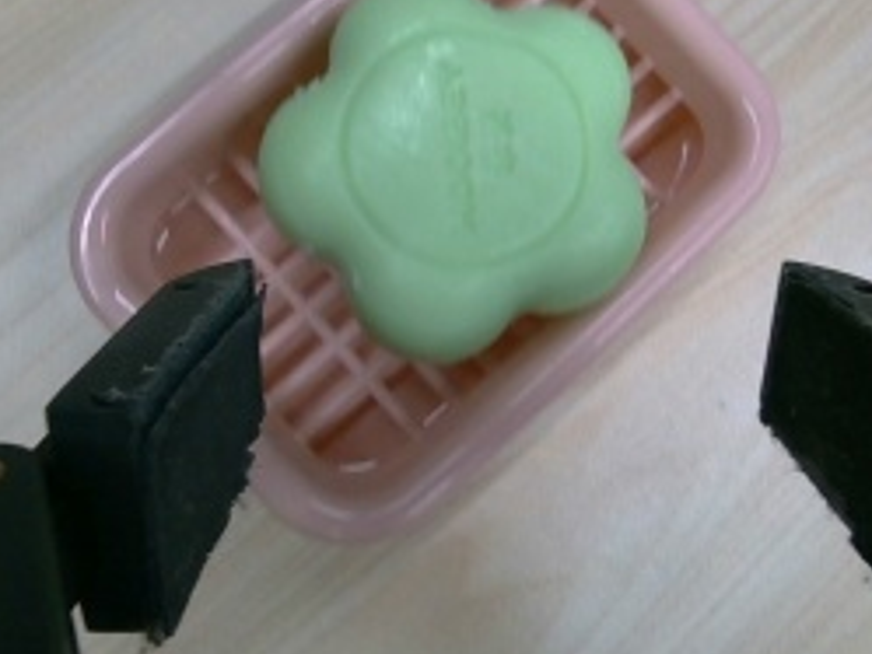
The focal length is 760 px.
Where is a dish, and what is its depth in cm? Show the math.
Location: (148, 204)
Opposite edges: (264, 20), (586, 365)
Apparent size = √((586 − 264)² + (365 − 20)²) = 472 px
Physical size ≈ 8.8 cm
Depth = focal length × physical size ÷ apparent size = 760 × 8.8 ÷ 472 = 14.2 cm
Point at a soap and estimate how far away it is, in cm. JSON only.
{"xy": [457, 166], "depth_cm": 11.9}
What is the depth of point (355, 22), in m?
0.13
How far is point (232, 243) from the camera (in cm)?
15.4
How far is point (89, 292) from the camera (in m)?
0.13
